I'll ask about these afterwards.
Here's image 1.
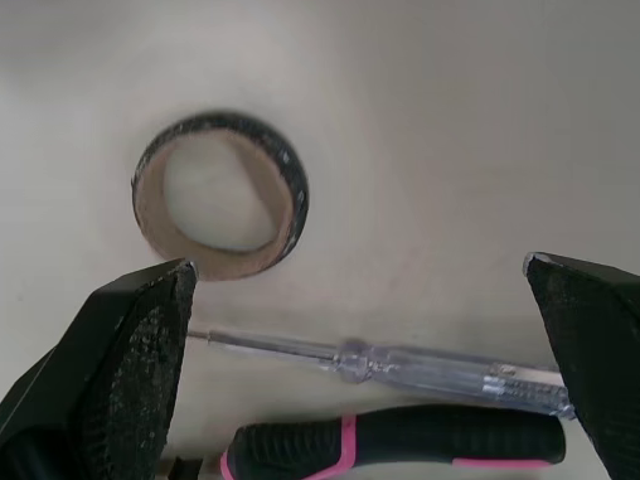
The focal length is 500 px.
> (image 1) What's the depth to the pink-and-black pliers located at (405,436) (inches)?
5.1 inches
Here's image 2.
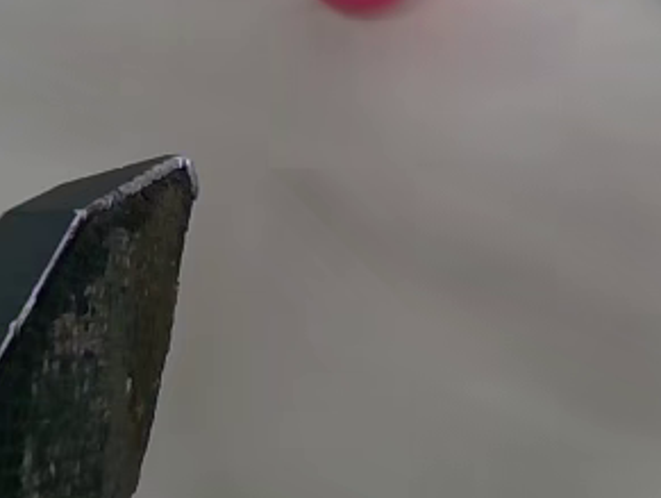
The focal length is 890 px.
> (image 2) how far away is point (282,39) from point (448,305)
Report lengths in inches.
2.4 inches
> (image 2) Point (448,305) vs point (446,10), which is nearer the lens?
point (448,305)
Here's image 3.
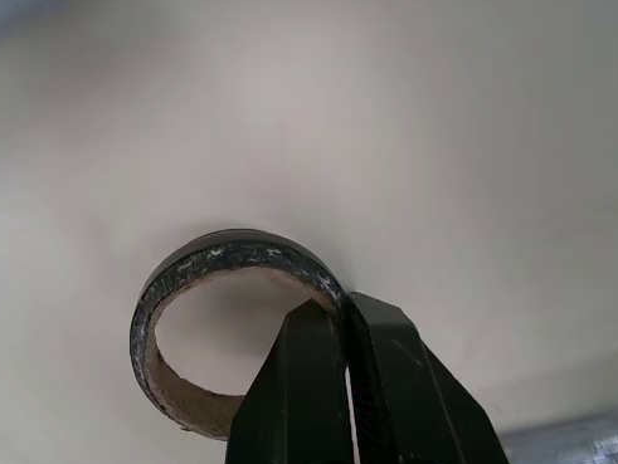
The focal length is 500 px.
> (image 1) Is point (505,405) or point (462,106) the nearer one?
point (462,106)
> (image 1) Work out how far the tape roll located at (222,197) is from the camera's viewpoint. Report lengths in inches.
4.9 inches
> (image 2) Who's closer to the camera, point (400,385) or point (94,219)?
point (94,219)
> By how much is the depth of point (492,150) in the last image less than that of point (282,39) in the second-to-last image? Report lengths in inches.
2.7 inches
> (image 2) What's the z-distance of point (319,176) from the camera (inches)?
5.5 inches
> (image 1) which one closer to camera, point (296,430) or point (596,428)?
point (596,428)
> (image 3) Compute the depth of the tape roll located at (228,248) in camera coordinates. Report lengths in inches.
3.3 inches
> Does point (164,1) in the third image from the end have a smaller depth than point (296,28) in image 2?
yep
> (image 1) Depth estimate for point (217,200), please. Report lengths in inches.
5.0 inches
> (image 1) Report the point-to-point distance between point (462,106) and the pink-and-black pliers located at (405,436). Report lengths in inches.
3.3 inches
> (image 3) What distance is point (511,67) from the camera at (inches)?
3.2 inches
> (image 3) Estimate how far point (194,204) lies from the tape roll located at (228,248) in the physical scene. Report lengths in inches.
0.6 inches
